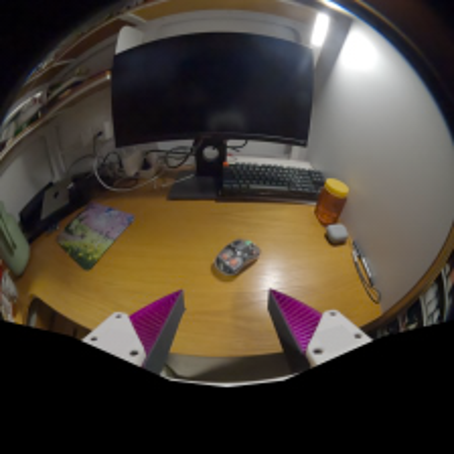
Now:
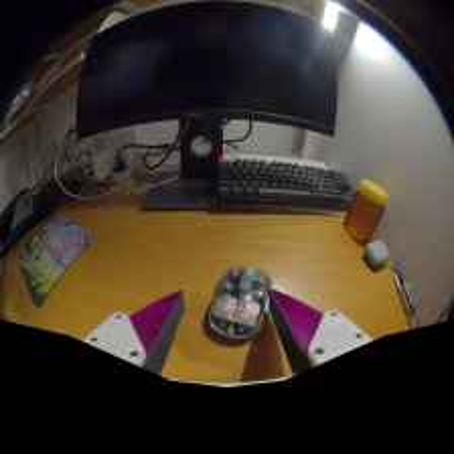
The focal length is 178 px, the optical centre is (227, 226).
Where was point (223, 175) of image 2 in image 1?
[226, 175]
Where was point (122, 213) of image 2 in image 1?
[154, 202]
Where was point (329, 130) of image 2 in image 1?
[302, 143]
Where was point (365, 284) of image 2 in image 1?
[323, 253]
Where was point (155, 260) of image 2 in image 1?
[182, 230]
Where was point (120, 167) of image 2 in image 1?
[146, 165]
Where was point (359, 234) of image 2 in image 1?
[326, 219]
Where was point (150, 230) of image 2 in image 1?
[177, 212]
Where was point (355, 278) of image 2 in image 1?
[315, 248]
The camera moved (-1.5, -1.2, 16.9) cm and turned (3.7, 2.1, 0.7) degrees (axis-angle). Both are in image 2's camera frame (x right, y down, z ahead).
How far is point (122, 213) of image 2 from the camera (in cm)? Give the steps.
Same point in image 1: (154, 202)
Lens distortion: too large to triangulate
Estimated depth: about 33.9 cm
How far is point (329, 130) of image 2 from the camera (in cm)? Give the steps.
Same point in image 1: (302, 143)
Lens distortion: too large to triangulate
Estimated depth: about 27.7 cm
